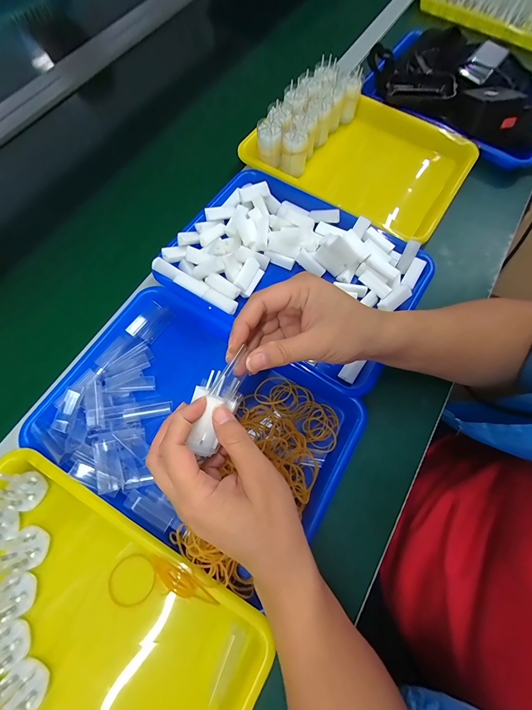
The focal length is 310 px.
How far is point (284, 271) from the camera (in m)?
0.409
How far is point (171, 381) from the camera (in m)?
0.341
